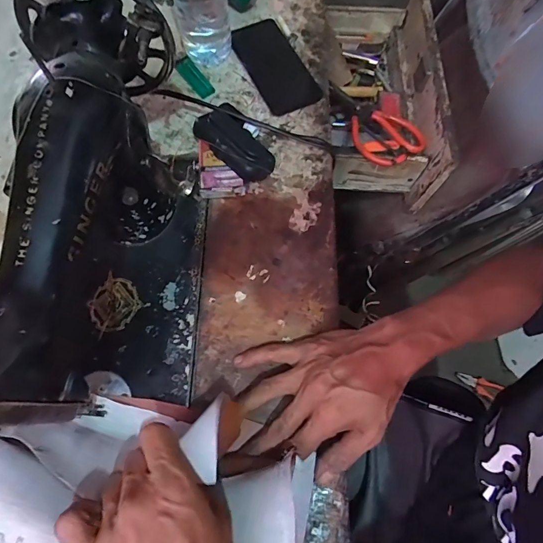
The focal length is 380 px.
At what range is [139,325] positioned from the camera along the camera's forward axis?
1.324 ft

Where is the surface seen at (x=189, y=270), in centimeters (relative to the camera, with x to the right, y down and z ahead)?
(-9.2, -0.2, 42.4)

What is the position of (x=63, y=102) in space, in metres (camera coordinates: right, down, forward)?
(-0.152, -0.124, 0.269)

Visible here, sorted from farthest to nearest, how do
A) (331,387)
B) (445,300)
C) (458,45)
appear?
1. (458,45)
2. (445,300)
3. (331,387)

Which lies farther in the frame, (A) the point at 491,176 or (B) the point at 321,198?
(A) the point at 491,176

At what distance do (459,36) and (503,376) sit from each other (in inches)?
35.10

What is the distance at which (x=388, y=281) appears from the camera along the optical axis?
1057 mm

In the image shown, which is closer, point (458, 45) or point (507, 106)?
point (507, 106)

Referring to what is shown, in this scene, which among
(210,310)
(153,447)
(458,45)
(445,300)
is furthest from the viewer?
(458,45)

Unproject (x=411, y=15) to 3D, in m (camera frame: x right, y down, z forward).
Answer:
(0.248, -0.454, 0.645)

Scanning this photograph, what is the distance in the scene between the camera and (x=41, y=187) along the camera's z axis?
258 millimetres

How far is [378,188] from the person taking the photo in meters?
0.614

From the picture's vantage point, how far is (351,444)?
1.125 ft

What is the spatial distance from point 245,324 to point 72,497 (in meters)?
0.201

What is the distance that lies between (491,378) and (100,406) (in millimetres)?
1080

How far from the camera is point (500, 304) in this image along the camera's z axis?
14.75 inches

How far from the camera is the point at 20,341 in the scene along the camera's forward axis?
22.7 cm

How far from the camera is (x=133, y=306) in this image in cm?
41.0

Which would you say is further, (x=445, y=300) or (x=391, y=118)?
(x=391, y=118)

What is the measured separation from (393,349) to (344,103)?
420 mm

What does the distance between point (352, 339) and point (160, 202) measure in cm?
25.0

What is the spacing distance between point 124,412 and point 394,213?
53.0cm

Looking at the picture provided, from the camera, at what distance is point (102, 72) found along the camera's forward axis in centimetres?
29.9
